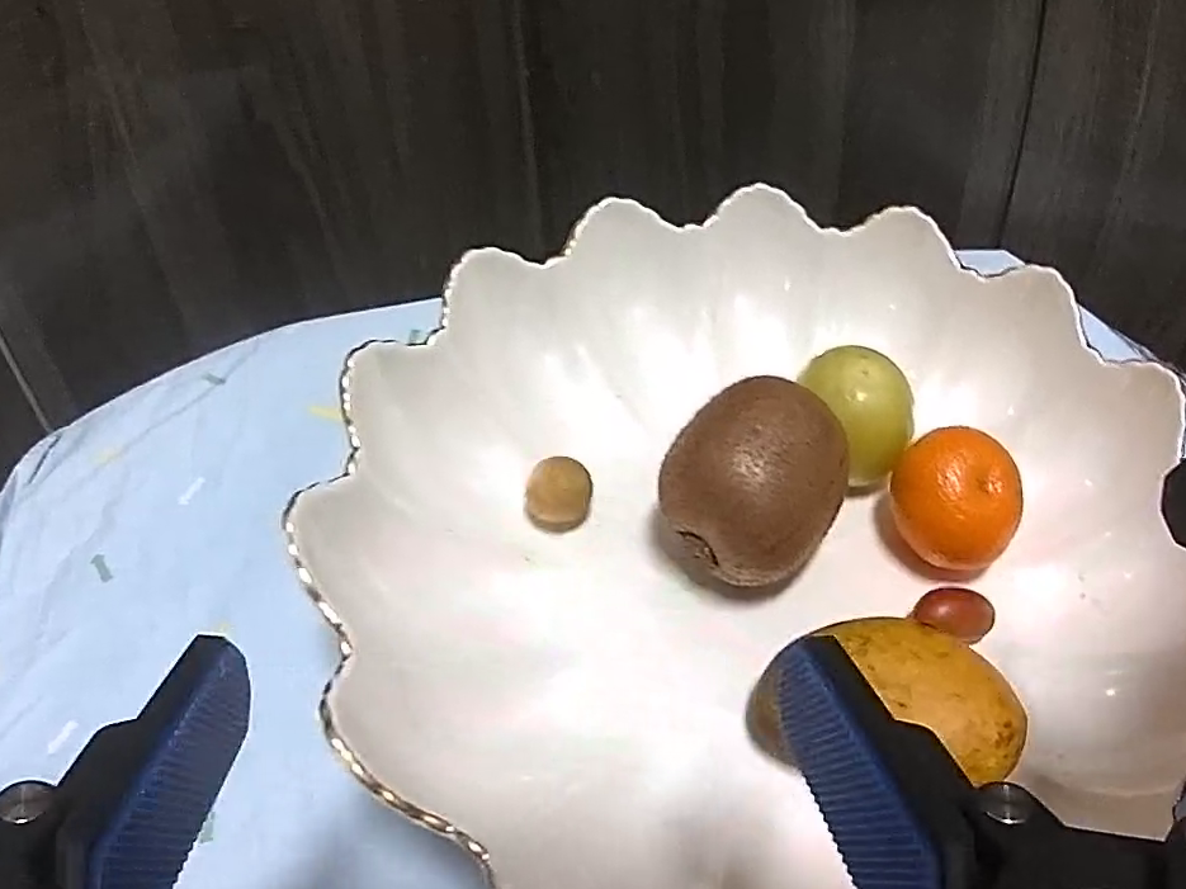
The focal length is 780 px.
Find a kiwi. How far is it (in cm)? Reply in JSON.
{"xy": [751, 486], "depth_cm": 21.1}
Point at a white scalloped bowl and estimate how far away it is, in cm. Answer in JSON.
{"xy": [547, 698], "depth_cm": 21.6}
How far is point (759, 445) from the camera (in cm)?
21.3
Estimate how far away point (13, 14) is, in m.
0.291
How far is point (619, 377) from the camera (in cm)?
29.5
